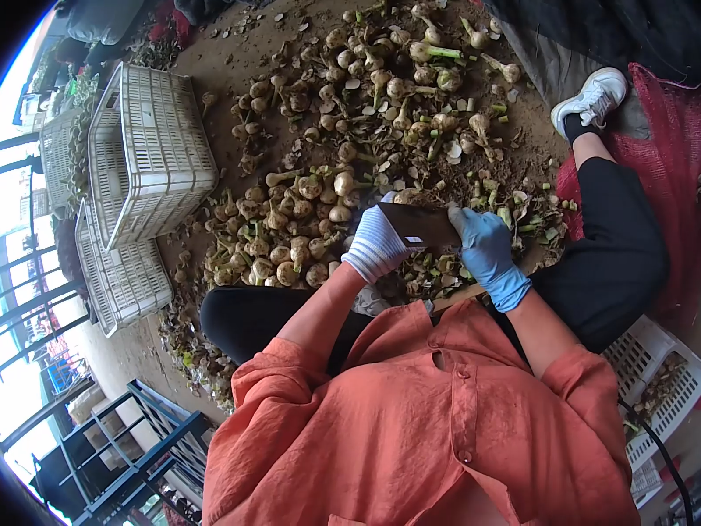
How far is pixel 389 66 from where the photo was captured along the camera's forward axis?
0.542 meters

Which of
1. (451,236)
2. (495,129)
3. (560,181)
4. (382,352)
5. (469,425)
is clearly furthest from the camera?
(495,129)

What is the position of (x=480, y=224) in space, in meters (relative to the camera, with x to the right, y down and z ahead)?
(0.155, -0.047, 0.295)

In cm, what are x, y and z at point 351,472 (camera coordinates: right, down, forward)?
(-0.2, 16.5, 16.6)

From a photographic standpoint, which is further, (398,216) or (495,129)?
(495,129)

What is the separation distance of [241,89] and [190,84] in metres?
0.303

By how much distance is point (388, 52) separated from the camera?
51.9cm

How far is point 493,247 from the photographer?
29.4 centimetres

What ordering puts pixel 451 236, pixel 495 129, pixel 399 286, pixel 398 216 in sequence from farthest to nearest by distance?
pixel 399 286 > pixel 495 129 > pixel 451 236 > pixel 398 216

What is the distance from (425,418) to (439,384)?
0.138ft

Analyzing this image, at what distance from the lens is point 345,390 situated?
0.258 metres

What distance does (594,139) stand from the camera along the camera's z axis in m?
0.312

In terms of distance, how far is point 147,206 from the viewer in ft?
2.109

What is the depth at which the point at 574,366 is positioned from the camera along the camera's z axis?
0.717ft

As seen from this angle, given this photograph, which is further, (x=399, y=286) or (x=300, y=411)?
(x=399, y=286)

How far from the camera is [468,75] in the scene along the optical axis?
0.500 metres

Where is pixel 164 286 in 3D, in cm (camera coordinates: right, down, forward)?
(-89.0, 10.0, 105.5)

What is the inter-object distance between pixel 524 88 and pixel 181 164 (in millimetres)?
1020

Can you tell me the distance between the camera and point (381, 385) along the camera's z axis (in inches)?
9.84

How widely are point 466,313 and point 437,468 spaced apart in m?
0.246

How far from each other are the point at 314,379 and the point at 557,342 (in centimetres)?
31.0

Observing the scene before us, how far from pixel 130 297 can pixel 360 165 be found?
1072 millimetres

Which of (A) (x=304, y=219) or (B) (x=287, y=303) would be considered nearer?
(B) (x=287, y=303)
